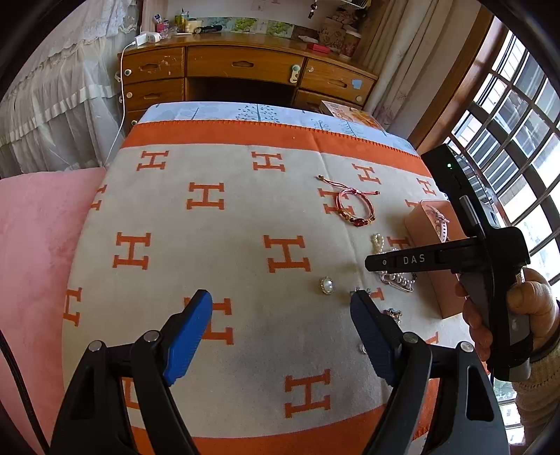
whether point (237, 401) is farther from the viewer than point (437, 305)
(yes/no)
No.
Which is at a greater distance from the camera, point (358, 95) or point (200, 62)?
Point (358, 95).
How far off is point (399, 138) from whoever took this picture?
Approximately 18.9 inches.
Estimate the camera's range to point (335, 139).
Approximately 14.7 inches.
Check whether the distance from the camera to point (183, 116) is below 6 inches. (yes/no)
No.
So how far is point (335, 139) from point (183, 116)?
Approximately 11.5 inches.
